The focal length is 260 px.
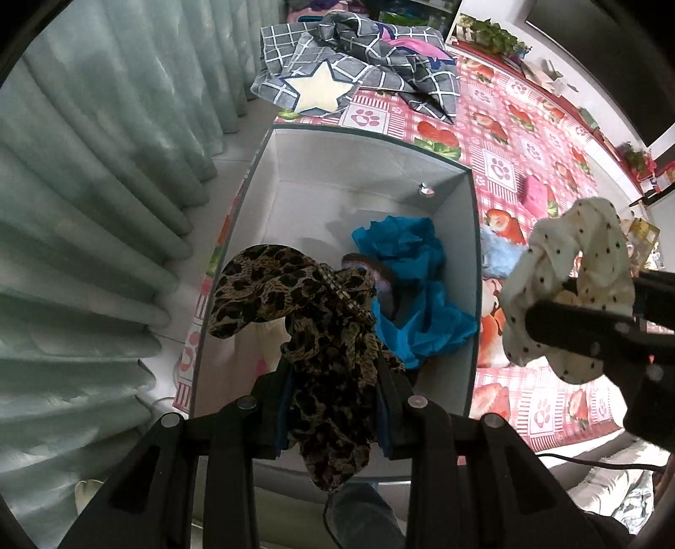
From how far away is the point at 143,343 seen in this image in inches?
25.53

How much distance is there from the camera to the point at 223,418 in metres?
0.068

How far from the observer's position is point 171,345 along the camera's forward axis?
75.9cm

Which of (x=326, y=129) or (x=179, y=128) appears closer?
(x=326, y=129)

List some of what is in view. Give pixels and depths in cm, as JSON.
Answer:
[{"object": "leopard-print cloth", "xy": [321, 338], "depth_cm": 9.5}, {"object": "white storage box", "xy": [371, 165], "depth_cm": 25.0}, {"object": "bunched blue cloth", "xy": [418, 287], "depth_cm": 23.0}, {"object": "grey checked cloth", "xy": [359, 72], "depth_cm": 30.6}]

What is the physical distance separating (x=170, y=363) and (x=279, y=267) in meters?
0.870

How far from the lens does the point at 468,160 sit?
0.337 metres

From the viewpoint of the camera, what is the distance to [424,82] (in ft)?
1.059

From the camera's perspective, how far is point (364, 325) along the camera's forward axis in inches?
3.86

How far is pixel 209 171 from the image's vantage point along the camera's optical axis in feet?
2.777

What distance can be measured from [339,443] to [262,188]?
222mm

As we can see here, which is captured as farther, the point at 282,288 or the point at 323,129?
the point at 323,129

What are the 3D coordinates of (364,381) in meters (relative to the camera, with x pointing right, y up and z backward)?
(0.012, -0.034, -0.089)

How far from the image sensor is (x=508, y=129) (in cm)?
37.9

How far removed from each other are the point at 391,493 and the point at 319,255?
0.859 metres

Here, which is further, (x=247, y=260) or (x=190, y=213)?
(x=190, y=213)

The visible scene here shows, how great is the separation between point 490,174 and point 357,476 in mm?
443

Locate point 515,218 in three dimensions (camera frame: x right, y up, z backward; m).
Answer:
(0.291, 0.109, -0.323)
